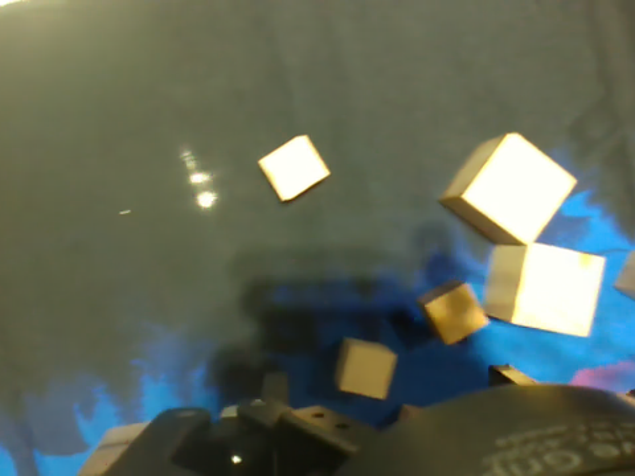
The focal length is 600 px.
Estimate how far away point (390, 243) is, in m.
0.407
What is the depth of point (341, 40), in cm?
40.1
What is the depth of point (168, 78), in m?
0.393
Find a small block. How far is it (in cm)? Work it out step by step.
Position in the image: (365, 357)
Edges: (339, 363), (392, 374)
Apparent span = sqrt((392 - 339)^2 + (374 - 363)^2) = 54 px
Physical span ≈ 3.4 cm
Depth = focal length * physical span / apparent span = 600 * 3.4 / 54 = 37.8 cm
